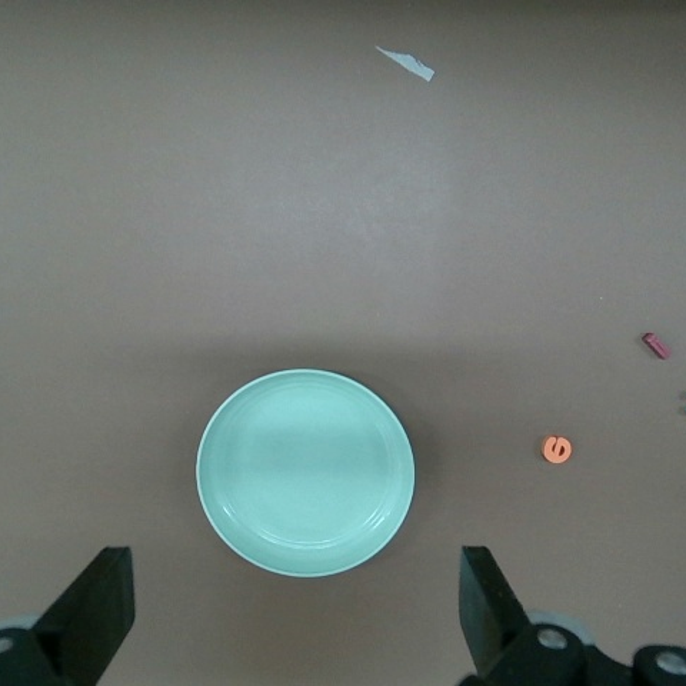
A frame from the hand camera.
Tell me how far the end effector's fingertips are from the green plate seen at (306, 472). Give it in centimetres. 36.1 centimetres
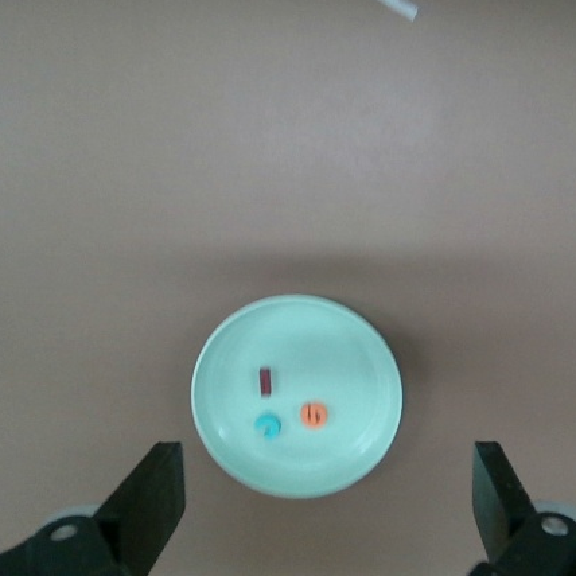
Tell me how far the end effector's fingertips are from the green plate seen at (331, 333). Give it in centimetres. 33.5 centimetres
